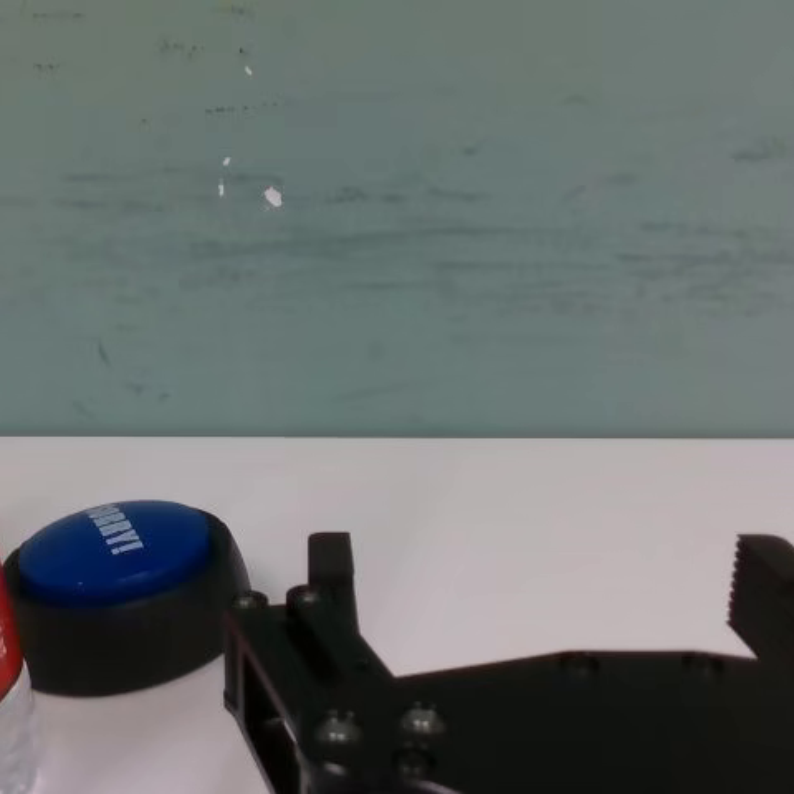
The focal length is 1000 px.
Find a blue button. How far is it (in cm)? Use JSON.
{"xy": [106, 554], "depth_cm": 32.3}
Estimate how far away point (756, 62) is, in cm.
41.0
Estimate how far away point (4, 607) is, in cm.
25.9
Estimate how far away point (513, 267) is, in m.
0.464
